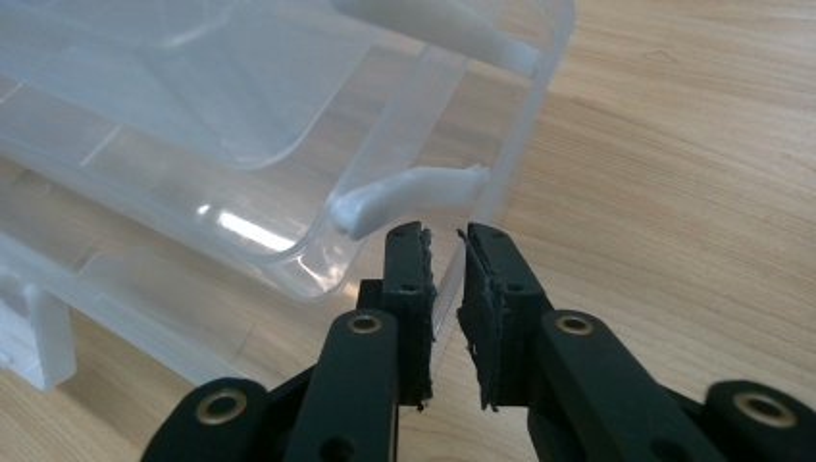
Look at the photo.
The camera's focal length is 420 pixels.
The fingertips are four inches off the work surface.
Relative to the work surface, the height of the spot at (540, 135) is zero inches.
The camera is eight inches above the work surface.
